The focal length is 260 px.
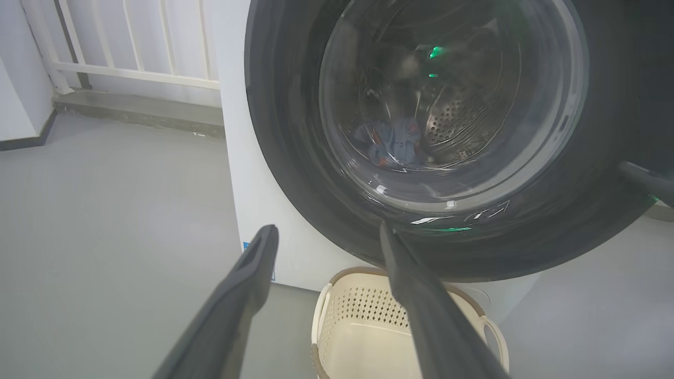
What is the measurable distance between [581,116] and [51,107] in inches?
73.43

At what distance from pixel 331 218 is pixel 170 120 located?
1.105m

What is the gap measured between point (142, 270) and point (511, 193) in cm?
76.9

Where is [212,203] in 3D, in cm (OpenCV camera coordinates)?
(-39.8, 6.2, 82.4)

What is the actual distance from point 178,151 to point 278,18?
0.951 m

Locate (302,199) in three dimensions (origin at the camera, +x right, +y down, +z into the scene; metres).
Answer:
(-0.052, 0.024, 0.403)

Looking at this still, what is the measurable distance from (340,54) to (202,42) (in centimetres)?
97.4

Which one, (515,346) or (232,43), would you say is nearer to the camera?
(232,43)

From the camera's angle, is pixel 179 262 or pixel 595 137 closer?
pixel 595 137

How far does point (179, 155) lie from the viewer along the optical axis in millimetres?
1018

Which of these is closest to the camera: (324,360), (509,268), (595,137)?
(595,137)

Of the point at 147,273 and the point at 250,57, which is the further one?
the point at 147,273

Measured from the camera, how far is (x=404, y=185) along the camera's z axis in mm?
414

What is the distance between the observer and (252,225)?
0.493m

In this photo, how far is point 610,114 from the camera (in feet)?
0.858

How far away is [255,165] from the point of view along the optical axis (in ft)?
1.387

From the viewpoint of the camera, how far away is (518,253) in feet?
1.144

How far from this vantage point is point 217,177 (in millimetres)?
930

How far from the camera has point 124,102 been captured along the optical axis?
3.971 feet

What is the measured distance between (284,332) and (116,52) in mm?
1398

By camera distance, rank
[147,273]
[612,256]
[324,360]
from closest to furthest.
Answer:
[324,360], [147,273], [612,256]

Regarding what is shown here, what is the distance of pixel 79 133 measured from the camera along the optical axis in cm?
108.1

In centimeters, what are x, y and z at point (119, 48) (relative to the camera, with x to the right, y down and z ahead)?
(-96.8, -61.3, 109.1)
